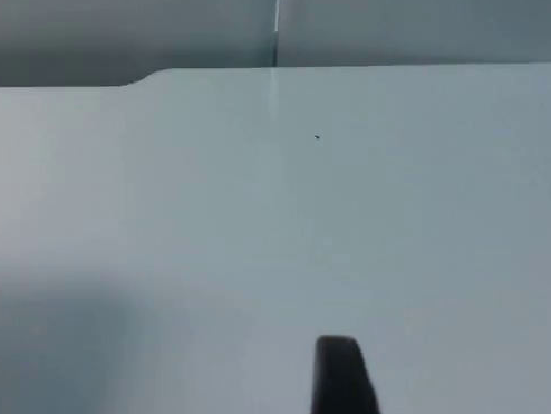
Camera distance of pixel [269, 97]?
29.0 inches.
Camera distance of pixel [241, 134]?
27.4 inches.
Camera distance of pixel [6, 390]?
19.6 inches.
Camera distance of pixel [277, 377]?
20.4 inches.
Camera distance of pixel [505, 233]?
24.7 inches.
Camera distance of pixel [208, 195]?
25.1 inches.
